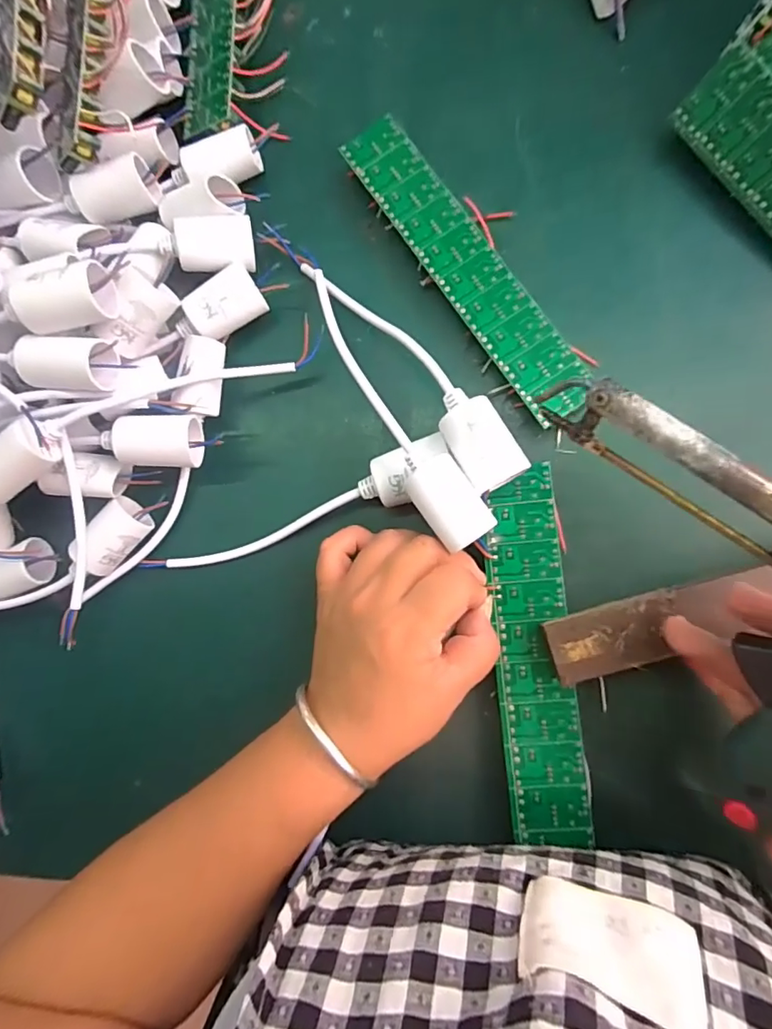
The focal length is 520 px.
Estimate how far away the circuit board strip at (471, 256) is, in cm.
29.5
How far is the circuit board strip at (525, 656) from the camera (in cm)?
26.9
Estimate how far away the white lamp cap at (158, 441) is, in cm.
30.0
